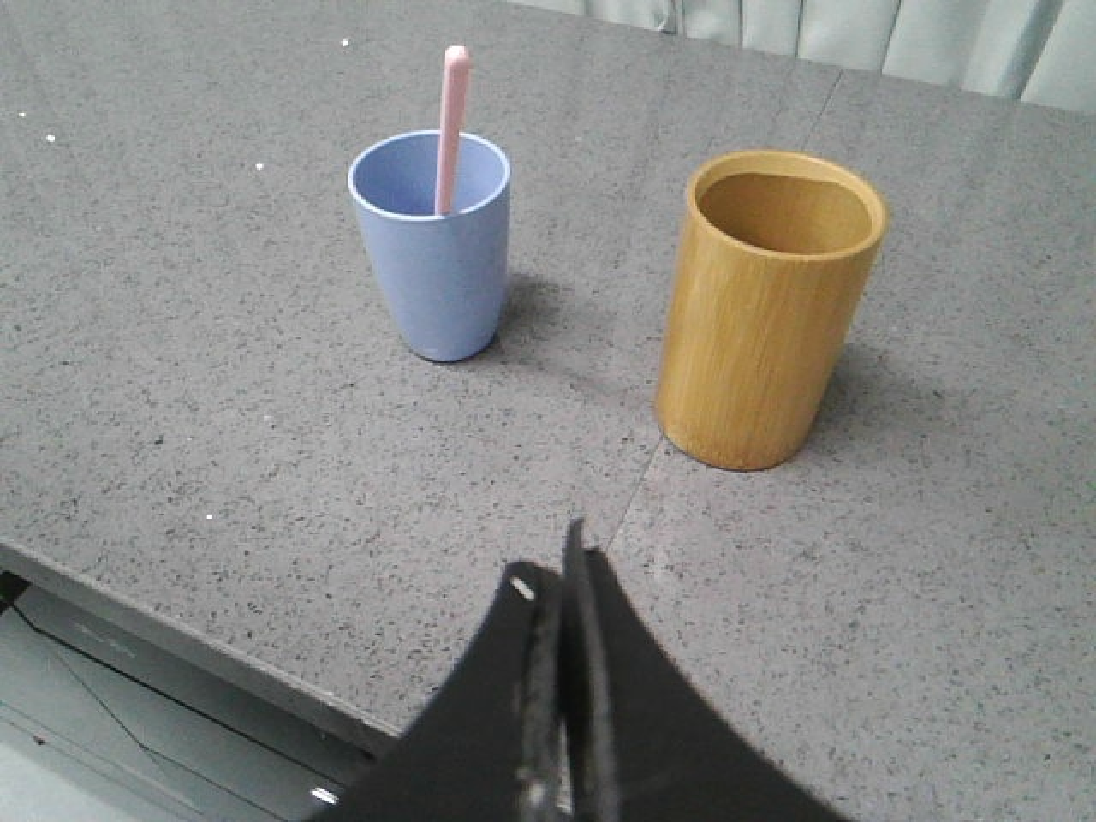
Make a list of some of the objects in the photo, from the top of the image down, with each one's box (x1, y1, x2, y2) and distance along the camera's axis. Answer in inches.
pink stick: [435, 45, 471, 214]; 11.3 in
blue cup: [348, 130, 510, 361]; 16.3 in
yellow cup: [656, 151, 889, 469]; 15.9 in

